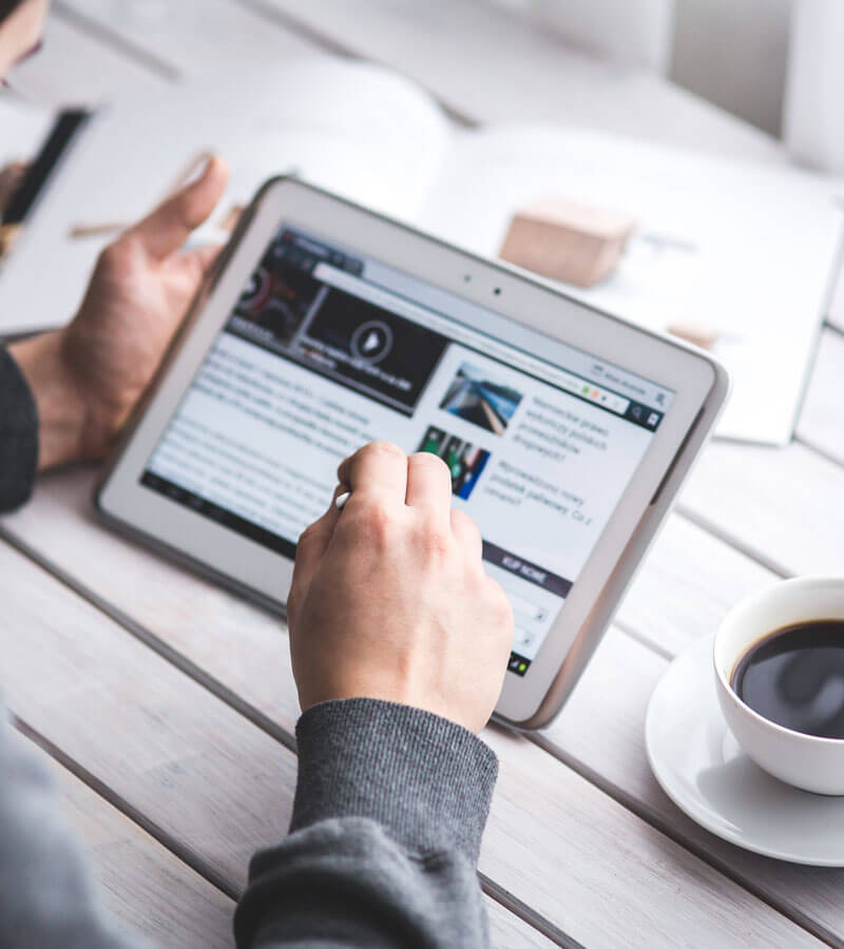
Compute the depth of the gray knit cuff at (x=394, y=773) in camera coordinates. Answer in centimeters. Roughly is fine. Roughly 61 centimeters.
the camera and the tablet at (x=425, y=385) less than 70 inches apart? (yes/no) Yes
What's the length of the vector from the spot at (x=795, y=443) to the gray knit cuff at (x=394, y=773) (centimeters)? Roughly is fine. My estimate is 34 centimeters.
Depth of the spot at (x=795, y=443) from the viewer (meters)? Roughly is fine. Estimated at 0.84 meters.
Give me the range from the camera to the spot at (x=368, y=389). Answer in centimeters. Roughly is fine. 77 centimeters or so.
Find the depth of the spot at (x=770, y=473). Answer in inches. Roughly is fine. It's roughly 33 inches from the lens.
